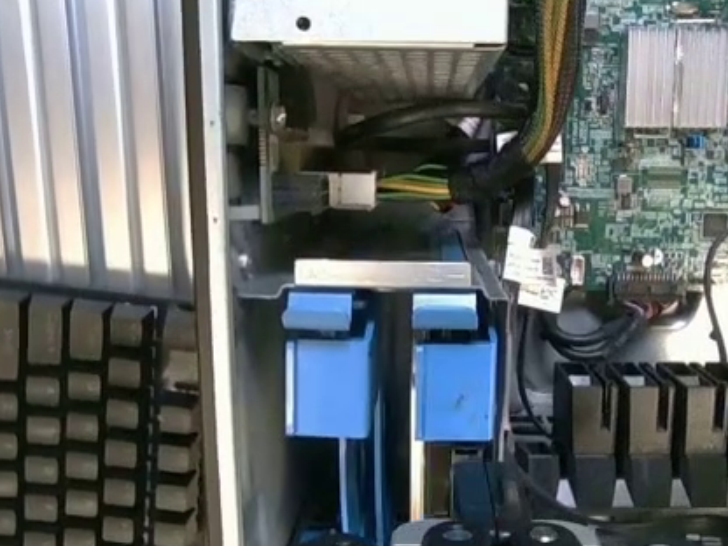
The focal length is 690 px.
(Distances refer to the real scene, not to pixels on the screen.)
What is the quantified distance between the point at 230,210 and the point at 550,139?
0.374ft

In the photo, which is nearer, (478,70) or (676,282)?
(478,70)

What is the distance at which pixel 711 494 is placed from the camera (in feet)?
0.768

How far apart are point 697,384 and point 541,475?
6.5 centimetres

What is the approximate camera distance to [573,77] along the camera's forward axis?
0.220 metres

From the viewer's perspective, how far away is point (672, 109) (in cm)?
28.2

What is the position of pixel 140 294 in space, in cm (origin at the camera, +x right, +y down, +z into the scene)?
(-10.3, 1.0, 33.3)

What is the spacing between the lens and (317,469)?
0.270m

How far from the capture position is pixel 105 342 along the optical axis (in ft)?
1.056

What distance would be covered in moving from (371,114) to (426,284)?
98 mm

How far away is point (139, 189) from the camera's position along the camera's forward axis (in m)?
0.342

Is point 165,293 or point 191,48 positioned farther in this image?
point 165,293

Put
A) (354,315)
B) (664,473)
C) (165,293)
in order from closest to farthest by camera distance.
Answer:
(354,315) < (664,473) < (165,293)

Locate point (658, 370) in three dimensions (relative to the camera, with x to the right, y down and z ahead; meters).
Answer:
(0.115, 0.038, 0.259)

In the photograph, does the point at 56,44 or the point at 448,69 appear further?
the point at 56,44

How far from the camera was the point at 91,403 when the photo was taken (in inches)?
12.88

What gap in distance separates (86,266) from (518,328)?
21.2cm

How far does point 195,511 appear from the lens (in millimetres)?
332

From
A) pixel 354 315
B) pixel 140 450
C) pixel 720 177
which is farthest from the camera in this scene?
pixel 140 450

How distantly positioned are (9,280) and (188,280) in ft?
0.265

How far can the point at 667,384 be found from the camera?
238 millimetres

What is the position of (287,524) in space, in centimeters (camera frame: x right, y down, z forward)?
(-2.6, 8.8, 24.4)

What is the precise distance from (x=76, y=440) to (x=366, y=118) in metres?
0.211
